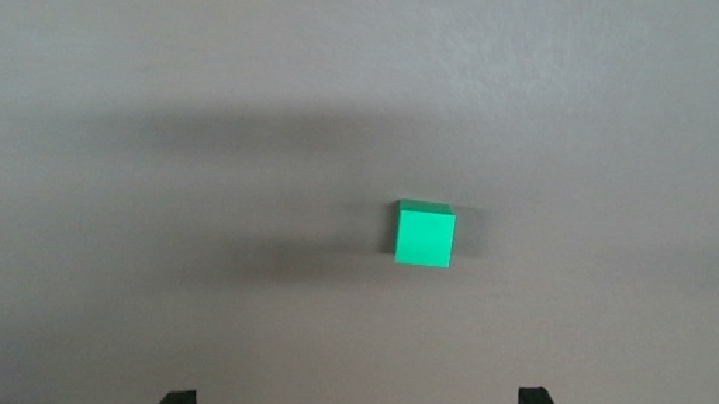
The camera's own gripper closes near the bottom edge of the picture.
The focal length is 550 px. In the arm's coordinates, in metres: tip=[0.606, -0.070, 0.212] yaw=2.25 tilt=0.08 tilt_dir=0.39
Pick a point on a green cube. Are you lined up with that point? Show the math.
Green cube: at (427, 224)
Spot straight below the gripper: (382, 226)
Offset right in the picture ≈ 0.029 m
Offset up in the picture ≈ 0.009 m
Picture right, in the arm's axes = (cos(yaw), sin(yaw)) = (cos(2.25), sin(2.25)) = (-0.628, 0.778)
Picture up, in the arm's axes = (-sin(yaw), cos(yaw)) = (-0.778, -0.628)
Move = offset right × picture right + offset up × picture up = 0.029 × (-0.628, 0.778) + 0.009 × (-0.778, -0.628) = (-0.025, 0.017) m
Target = tip + move = (0.606, -0.070) + (-0.025, 0.017) = (0.581, -0.053) m
Length of the move = √((-0.025)² + 0.017²) = 0.030 m
Lined up (within 0.02 m)? 0.030 ≥ 0.02, so no
